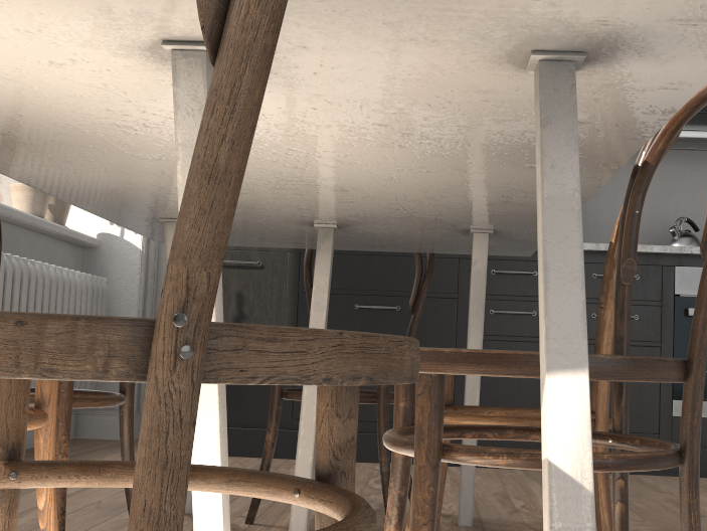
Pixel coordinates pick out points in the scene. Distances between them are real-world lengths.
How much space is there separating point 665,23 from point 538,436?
72cm

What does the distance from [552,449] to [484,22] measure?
393 millimetres

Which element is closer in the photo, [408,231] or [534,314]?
[408,231]

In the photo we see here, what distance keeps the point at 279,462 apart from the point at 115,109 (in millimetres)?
2592

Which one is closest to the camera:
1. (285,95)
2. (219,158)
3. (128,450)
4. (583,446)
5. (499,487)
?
(219,158)

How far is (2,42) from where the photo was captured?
961mm

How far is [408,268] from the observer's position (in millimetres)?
3759

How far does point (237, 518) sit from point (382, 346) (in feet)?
6.46

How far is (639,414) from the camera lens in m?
3.62

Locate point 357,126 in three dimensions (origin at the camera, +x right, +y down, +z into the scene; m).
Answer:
(0.01, -0.19, 1.22)

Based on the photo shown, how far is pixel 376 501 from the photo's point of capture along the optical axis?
2692 millimetres

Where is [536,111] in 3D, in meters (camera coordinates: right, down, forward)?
(0.19, -0.16, 0.90)

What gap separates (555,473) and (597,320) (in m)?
1.22

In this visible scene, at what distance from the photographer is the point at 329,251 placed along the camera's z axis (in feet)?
6.96

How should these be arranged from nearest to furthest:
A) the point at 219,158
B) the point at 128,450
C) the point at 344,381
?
the point at 219,158, the point at 344,381, the point at 128,450

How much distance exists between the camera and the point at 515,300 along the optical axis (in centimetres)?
371

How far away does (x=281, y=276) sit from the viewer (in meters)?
3.80

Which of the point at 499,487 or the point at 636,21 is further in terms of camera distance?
the point at 499,487

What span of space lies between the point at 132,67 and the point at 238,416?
2870 millimetres

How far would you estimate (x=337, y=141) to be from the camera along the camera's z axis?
4.31 ft

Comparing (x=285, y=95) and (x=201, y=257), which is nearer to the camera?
(x=201, y=257)

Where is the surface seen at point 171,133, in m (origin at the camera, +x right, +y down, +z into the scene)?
(-0.26, -0.19, 1.32)

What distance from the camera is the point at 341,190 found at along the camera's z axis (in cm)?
170
